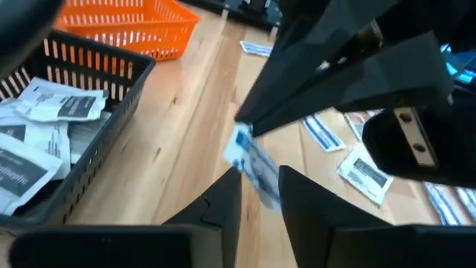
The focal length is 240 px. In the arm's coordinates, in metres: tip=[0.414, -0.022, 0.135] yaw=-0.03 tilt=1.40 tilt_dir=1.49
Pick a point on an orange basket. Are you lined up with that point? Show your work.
Orange basket: pixel (146, 26)
Going straight down, the gripper lands at: (261, 178)
Offset right in the picture ≈ -0.117 m
Offset up in the picture ≈ 0.191 m
Picture right, in the arm's axes = (cos(yaw), sin(yaw)) = (cos(-0.03), sin(-0.03)) = (1.000, -0.030)
Picture up, in the arm's axes = (-sin(yaw), cos(yaw)) = (0.030, 1.000)
Move = offset right × picture right + offset up × picture up = -0.117 × (1.000, -0.030) + 0.191 × (0.030, 1.000) = (-0.111, 0.195) m
Target = tip + move = (0.414, -0.022) + (-0.111, 0.195) = (0.303, 0.173) m
Length of the move = √((-0.111)² + 0.195²) = 0.224 m
Lined up (within 0.02 m)? 0.224 ≥ 0.02, so no
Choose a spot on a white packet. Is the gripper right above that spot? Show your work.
White packet: pixel (28, 166)
Going straight down, the gripper lands at: (261, 178)
Offset right in the picture ≈ -0.136 m
Offset up in the picture ≈ 0.037 m
Picture right, in the arm's axes = (cos(yaw), sin(yaw)) = (cos(-0.03), sin(-0.03)) = (1.000, -0.030)
Picture up, in the arm's axes = (-sin(yaw), cos(yaw)) = (0.030, 1.000)
Move = offset right × picture right + offset up × picture up = -0.136 × (1.000, -0.030) + 0.037 × (0.030, 1.000) = (-0.135, 0.041) m
Target = tip + move = (0.414, -0.022) + (-0.135, 0.041) = (0.279, 0.019) m
Length of the move = √((-0.135)² + 0.041²) = 0.141 m
Lined up (within 0.02 m)? 0.141 ≥ 0.02, so no
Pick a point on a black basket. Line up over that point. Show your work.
Black basket: pixel (78, 62)
Going straight down, the gripper lands at: (261, 178)
Offset right in the picture ≈ -0.152 m
Offset up in the picture ≈ 0.127 m
Picture right, in the arm's axes = (cos(yaw), sin(yaw)) = (cos(-0.03), sin(-0.03)) = (1.000, -0.030)
Picture up, in the arm's axes = (-sin(yaw), cos(yaw)) = (0.030, 1.000)
Move = offset right × picture right + offset up × picture up = -0.152 × (1.000, -0.030) + 0.127 × (0.030, 1.000) = (-0.148, 0.132) m
Target = tip + move = (0.414, -0.022) + (-0.148, 0.132) = (0.266, 0.110) m
Length of the move = √((-0.148)² + 0.132²) = 0.198 m
Lined up to begin with (within 0.02 m)? 0.198 ≥ 0.02, so no
